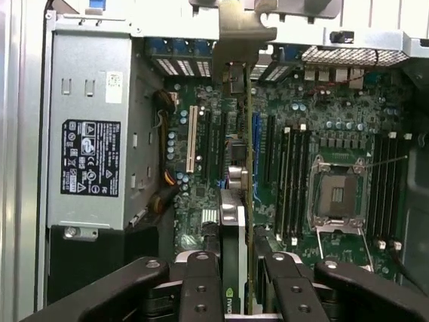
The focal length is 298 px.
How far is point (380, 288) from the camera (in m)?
0.087
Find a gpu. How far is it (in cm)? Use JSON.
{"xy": [234, 235], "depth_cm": 13.0}
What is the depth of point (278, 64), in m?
0.294
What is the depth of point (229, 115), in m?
0.393
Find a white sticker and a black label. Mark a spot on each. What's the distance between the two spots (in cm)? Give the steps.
White sticker: pixel (114, 86), depth ≈ 24.9 cm
Black label: pixel (89, 157), depth ≈ 25.1 cm
Difference across the image ≈ 6.3 cm
Depth difference = 25.1 - 24.9 = 0.2 cm
Distance = √(difference across the image² + depth difference²) = √(6.3² + 0.2²) = 6.3 cm
